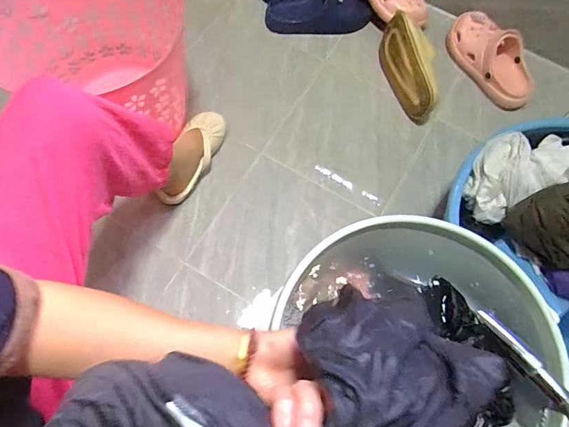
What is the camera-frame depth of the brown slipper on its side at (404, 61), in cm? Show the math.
Opposite edges: (388, 22), (432, 111)
Physical size parallel to the image plane ≈ 23.8 cm
Size in pixels = √((432 − 388)² + (111 − 22)²) = 99 px
Focal length ≈ 400 px
Depth = focal length × physical size / size in pixels = 400 × 23.8 / 99 = 96.2 cm
